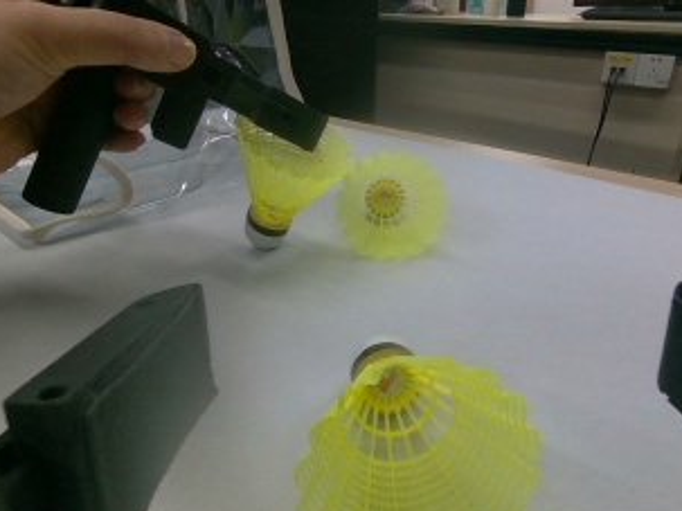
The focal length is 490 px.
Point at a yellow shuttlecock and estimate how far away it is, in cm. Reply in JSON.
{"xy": [392, 201], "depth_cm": 29.3}
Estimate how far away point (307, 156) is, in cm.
27.6
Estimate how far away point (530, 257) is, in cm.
29.5
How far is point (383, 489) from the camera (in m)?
0.15
